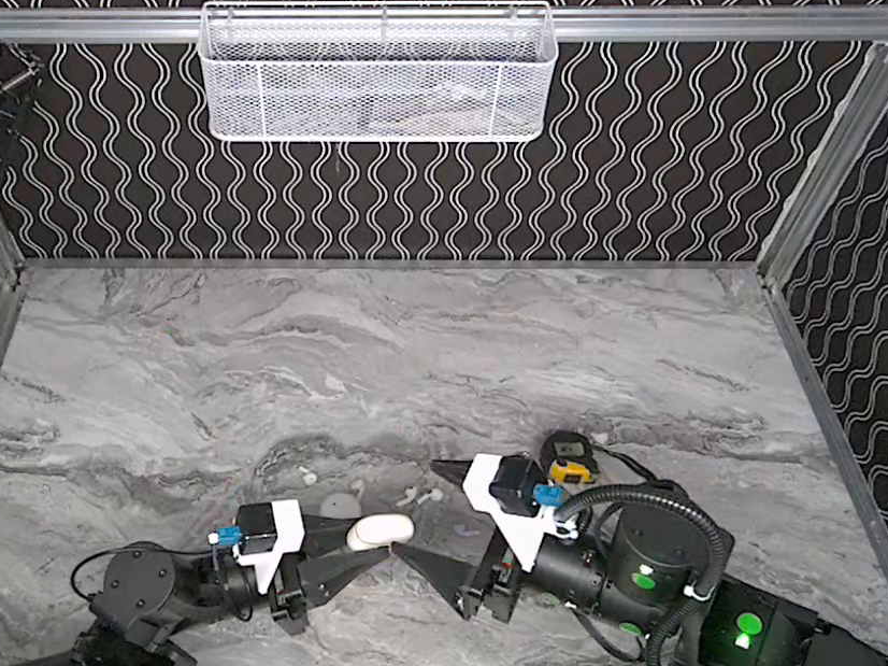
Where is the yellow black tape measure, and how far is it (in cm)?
(570, 457), 99.7 cm
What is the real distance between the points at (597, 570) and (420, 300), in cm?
66.1
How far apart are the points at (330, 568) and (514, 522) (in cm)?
17.7
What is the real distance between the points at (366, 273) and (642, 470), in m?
0.482
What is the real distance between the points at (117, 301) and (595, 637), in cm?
83.7
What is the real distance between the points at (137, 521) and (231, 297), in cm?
37.2
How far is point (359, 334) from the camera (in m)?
1.150
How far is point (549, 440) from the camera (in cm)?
101.7
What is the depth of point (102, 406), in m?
1.074
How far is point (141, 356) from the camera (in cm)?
112.2
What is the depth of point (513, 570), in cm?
57.7
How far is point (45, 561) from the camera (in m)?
0.931
